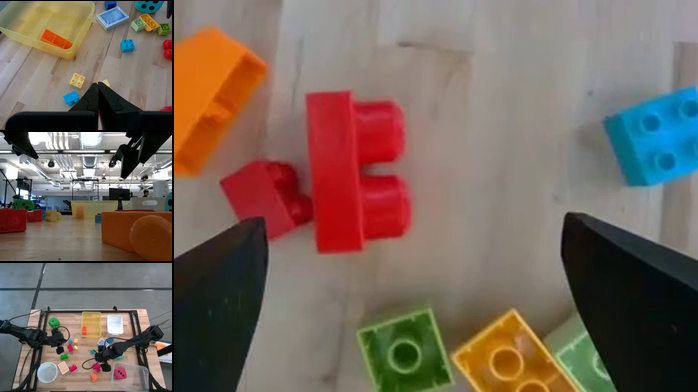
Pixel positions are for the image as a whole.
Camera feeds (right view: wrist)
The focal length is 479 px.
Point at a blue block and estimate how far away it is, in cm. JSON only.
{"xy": [662, 135], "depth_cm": 18.6}
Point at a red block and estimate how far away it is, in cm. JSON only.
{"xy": [354, 174], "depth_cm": 18.5}
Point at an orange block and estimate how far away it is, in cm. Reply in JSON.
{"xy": [178, 98], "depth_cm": 19.3}
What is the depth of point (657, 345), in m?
0.076
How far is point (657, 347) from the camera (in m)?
0.076
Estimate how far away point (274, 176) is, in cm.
19.1
